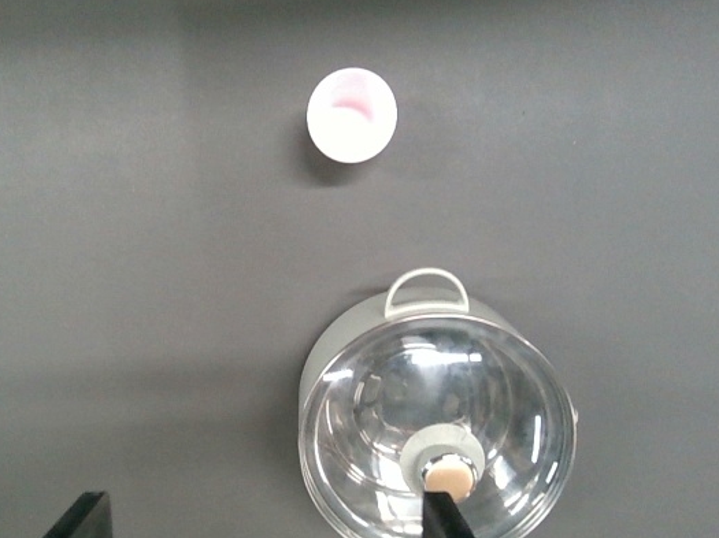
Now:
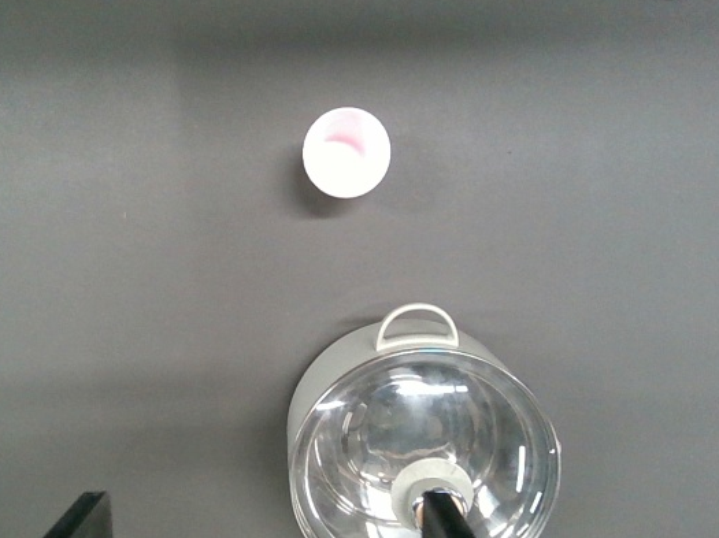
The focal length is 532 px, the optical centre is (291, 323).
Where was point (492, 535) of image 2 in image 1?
[506, 505]
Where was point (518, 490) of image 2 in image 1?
[533, 460]
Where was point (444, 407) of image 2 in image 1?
[458, 376]
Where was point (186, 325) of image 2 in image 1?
[197, 297]
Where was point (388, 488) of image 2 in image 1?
[399, 457]
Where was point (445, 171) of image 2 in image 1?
[456, 135]
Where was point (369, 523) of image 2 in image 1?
[379, 492]
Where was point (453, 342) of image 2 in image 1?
[464, 308]
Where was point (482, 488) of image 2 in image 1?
[498, 458]
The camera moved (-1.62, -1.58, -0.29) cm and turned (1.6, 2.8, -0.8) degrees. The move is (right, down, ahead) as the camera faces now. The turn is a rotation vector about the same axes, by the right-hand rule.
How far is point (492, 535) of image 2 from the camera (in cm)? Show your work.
In image 1: (506, 505)
Lens distortion: small
Without the rotation = (506, 505) rotated by (-1.6, -2.8, 0.8) degrees = (476, 521)
Shift in x = 476 − 492 = -16 px
Pixels from centre = 476 − 291 = 185 px
Depth = (focal length × move right − pixels from centre × move ahead) ÷ shift = (532 × (-1.62) − 185 × (-0.29)) ÷ (-16) = (-861.84 − (-53.65)) ÷ (-16) = -808.19 ÷ (-16) = 50.5 cm
